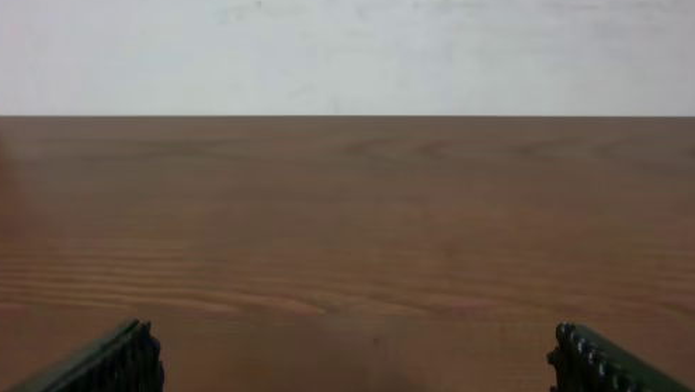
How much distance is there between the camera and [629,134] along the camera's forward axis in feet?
1.819

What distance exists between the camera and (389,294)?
1.104 feet

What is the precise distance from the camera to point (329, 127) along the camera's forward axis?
592mm

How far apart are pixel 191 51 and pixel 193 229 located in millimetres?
279

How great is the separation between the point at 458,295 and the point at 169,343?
0.202 metres

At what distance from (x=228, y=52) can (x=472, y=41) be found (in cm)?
30.7

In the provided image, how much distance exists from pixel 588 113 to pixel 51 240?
0.628 meters

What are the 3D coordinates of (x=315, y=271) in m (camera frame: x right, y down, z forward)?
(-0.025, 0.059, 0.360)

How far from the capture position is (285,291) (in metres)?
0.344

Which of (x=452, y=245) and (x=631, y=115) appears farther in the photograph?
(x=631, y=115)

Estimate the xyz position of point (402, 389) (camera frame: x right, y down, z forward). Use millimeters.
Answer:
(33, 115, 271)

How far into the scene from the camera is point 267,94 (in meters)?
0.606

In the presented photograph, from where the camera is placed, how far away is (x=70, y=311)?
1.096 feet

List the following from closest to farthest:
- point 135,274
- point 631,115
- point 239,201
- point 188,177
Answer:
point 135,274
point 239,201
point 188,177
point 631,115

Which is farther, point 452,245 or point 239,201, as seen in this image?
point 239,201

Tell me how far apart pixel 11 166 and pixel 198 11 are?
10.89 inches

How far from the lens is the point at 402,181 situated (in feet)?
1.543

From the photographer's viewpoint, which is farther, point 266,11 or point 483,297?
point 266,11

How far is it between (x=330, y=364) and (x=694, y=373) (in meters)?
0.224

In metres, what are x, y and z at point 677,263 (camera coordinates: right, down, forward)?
(0.265, 0.054, 0.353)

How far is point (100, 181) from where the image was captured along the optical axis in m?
0.489

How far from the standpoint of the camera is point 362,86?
1.942 ft

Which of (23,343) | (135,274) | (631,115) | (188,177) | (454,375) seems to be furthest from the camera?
(631,115)
